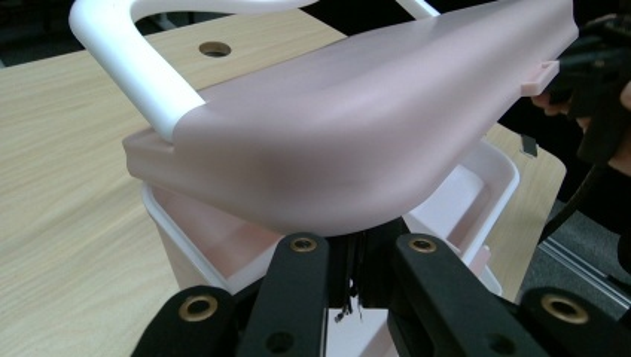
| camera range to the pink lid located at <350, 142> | 75 mm |
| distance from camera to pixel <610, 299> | 1141 mm |
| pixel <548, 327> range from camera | 51 mm |
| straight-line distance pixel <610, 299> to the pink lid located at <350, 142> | 1554 mm |
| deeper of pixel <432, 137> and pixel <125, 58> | Pixel <125, 58> |
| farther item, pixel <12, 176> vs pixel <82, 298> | Pixel <12, 176> |
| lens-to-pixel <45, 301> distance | 237 mm |
